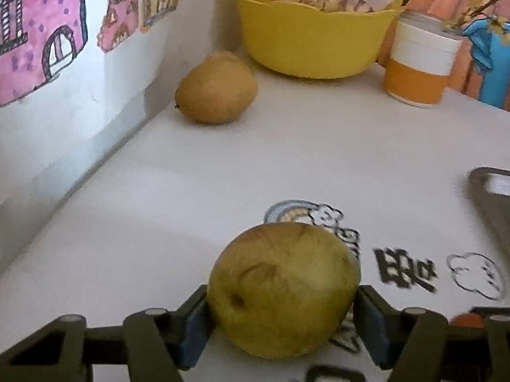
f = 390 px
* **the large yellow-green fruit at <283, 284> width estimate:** 49 mm.
